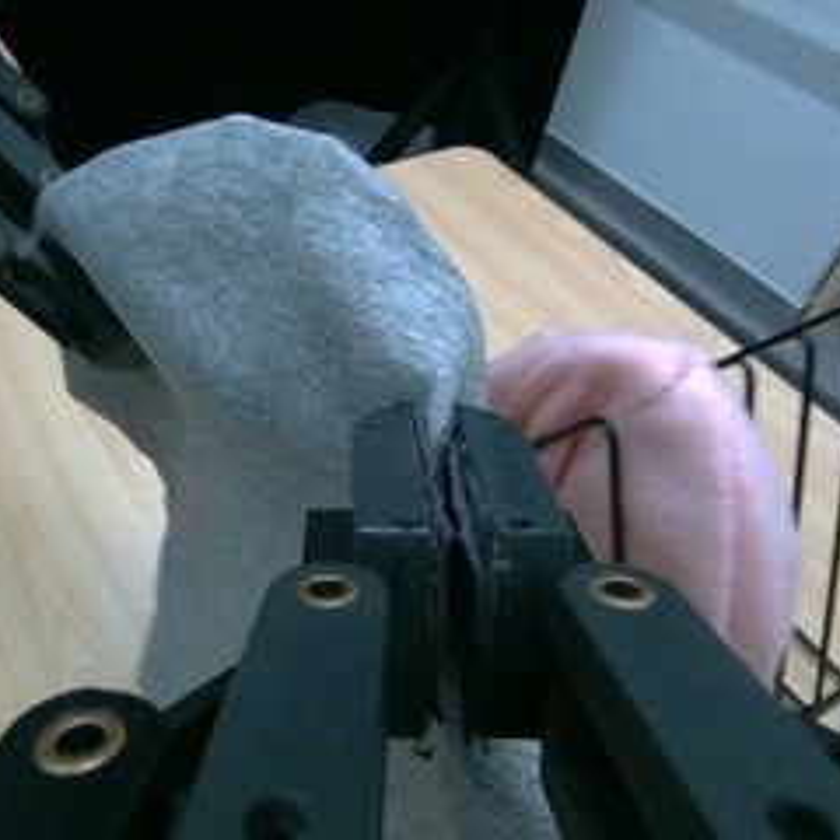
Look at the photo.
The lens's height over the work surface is 0.34 m.
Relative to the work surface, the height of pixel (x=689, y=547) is 0.16 m.
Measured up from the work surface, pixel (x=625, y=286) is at 0.00 m.
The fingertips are 0.25 m off the work surface.
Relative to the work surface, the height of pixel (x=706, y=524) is 0.17 m.
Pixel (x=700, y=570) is 0.16 m above the work surface.
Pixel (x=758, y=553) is 0.17 m above the work surface.
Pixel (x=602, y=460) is 0.16 m above the work surface.
